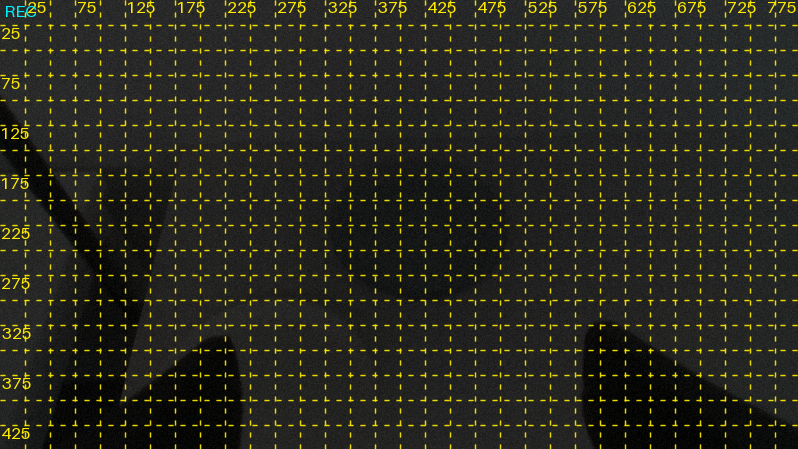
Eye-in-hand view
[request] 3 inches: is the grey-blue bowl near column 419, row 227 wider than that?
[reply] yes
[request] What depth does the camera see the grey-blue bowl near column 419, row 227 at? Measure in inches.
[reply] ~23.8 inches
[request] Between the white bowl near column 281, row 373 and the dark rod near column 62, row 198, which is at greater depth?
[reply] the white bowl
